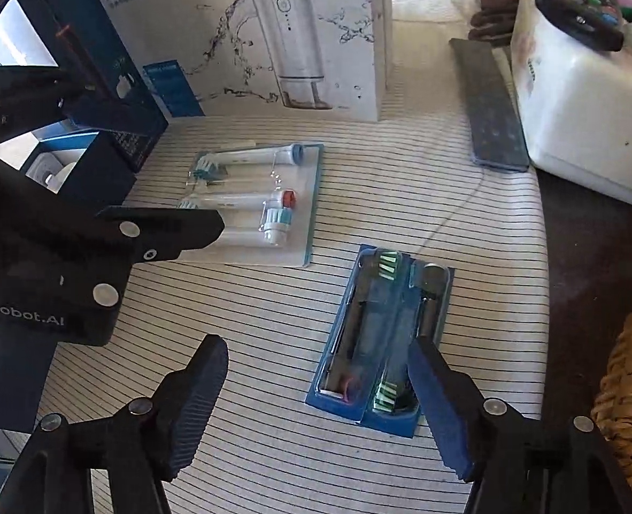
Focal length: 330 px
1. farther from camera: the spot at pixel (304, 284) than the spot at pixel (439, 321)? Reply YES or NO.
YES
2. Determine the distance from the spot at pixel (460, 404) to the spot at pixel (304, 284).
Roughly 106 millimetres.
3. How far off is the spot at pixel (384, 459) from the spot at pixel (56, 202)?
It comes to 165 millimetres.
4. Find the distance between the spot at pixel (439, 321) and the spot at pixel (413, 212).
67 millimetres
5. Tell me the distance from the viewpoint to the spot at pixel (413, 212).
Estimated at 179 millimetres.
